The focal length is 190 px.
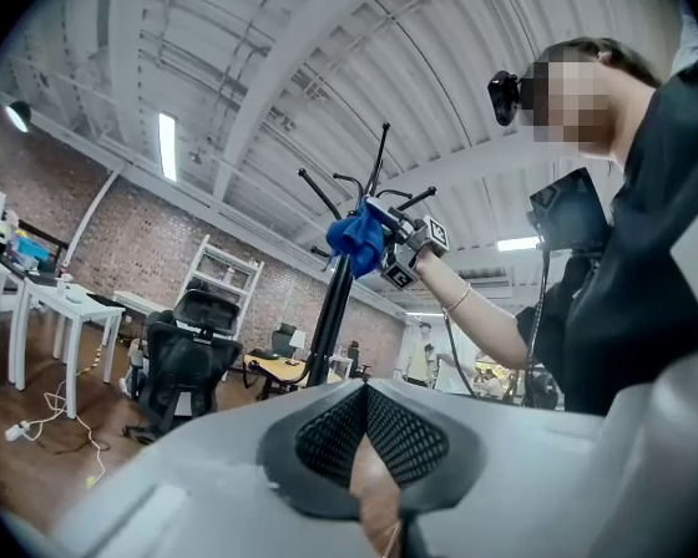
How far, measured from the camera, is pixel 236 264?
115.06 inches

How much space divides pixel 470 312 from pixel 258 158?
2839 millimetres

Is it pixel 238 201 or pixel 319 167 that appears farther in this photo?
pixel 238 201

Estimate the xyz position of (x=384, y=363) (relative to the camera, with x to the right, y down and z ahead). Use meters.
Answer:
(0.954, 2.294, 4.795)

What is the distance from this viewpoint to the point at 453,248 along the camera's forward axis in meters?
2.835

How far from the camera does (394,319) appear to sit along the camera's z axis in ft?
17.014

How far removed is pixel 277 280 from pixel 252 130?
2.723m

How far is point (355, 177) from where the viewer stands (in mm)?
2123

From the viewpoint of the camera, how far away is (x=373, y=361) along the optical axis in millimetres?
4624

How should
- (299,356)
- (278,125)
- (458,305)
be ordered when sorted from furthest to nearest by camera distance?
(299,356), (278,125), (458,305)

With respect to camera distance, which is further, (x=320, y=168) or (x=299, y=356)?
(x=299, y=356)

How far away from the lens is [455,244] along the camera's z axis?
2.715 meters

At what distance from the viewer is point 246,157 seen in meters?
2.138

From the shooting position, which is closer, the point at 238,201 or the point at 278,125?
the point at 278,125

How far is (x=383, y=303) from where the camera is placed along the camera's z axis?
4.850 metres

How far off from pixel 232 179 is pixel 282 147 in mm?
1287

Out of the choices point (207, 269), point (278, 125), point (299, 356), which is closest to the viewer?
point (278, 125)

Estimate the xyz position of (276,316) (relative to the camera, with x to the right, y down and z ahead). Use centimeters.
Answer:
(-146.0, 75.5, 360.3)

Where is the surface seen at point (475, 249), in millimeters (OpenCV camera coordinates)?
(1982, -473, 2595)

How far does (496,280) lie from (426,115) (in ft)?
9.834

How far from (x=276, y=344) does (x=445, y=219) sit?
119.78 inches

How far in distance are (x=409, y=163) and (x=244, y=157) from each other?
2119 millimetres

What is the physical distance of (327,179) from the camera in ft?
7.463
